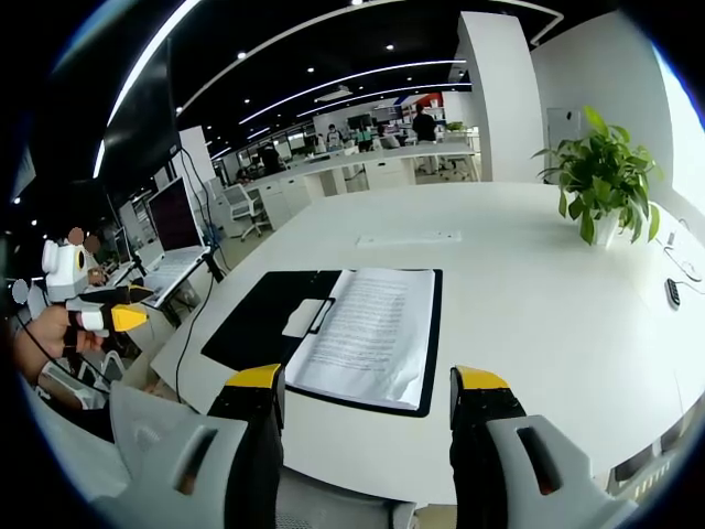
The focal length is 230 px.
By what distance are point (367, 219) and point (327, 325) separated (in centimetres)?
51.1

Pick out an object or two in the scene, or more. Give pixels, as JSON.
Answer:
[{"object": "potted plant", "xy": [600, 177]}]

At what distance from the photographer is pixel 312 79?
3.716 metres

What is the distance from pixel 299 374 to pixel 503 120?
2919 mm

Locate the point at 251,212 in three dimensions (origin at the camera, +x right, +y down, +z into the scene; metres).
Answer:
(-1.533, -0.797, 2.921)

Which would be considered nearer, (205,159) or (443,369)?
(443,369)

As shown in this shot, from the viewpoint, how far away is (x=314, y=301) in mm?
497

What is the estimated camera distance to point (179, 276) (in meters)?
0.509

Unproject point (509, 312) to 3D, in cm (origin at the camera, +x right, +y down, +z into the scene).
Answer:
(25.9, 7.6, 34.4)

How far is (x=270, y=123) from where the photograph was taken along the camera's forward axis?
4.845 m

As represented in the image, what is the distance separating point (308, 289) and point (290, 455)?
37.7 cm

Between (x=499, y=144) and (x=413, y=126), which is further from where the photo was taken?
(x=413, y=126)

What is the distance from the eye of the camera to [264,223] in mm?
3177

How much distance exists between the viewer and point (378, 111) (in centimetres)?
424.1

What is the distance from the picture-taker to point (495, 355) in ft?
0.945

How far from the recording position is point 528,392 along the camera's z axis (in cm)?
22.0

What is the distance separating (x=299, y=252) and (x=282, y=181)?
2.299 meters

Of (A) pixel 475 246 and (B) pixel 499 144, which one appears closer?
(A) pixel 475 246
